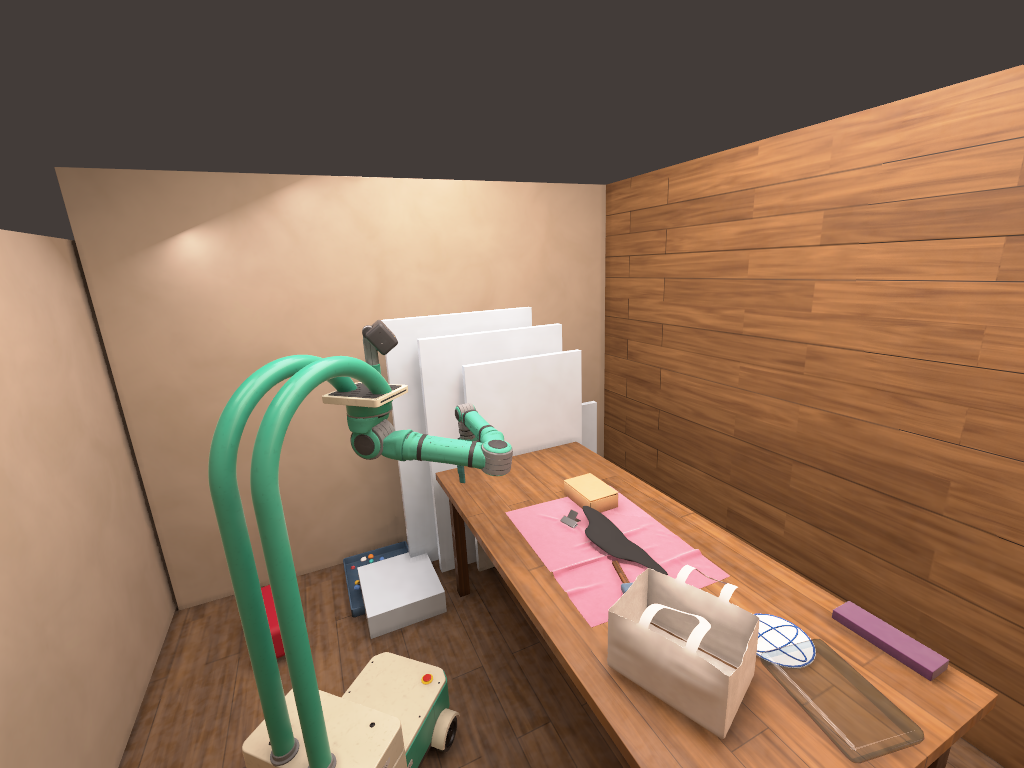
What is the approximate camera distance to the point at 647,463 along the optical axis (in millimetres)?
3139

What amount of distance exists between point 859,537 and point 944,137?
1539 millimetres

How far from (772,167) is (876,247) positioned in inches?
23.44

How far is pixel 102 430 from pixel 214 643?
1.19 meters

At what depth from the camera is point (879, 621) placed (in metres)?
1.29

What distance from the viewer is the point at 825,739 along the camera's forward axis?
1.01 m

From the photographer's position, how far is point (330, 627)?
2375 mm

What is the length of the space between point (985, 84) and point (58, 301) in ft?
11.18

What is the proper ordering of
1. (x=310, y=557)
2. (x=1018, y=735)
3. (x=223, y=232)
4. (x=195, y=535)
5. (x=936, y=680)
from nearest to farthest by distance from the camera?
(x=936, y=680)
(x=1018, y=735)
(x=223, y=232)
(x=195, y=535)
(x=310, y=557)

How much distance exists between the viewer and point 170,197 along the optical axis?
2.14 metres

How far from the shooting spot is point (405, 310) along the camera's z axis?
8.904 feet

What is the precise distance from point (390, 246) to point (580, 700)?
245.3 centimetres

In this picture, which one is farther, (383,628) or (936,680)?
(383,628)

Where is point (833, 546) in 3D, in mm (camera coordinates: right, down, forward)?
(1453, 734, 2039)

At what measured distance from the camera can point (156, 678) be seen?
2.12 m

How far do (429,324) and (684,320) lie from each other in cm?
147.1

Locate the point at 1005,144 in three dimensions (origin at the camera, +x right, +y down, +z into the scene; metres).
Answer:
(1.504, -0.730, 1.375)

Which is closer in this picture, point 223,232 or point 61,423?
point 61,423

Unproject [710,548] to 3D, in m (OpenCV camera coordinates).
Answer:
(0.745, 0.617, 1.693)

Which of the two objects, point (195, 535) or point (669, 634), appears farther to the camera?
point (195, 535)

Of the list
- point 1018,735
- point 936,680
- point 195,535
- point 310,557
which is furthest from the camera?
point 310,557

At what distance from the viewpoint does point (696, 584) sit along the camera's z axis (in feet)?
4.95

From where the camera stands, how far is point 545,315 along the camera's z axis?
3.12m
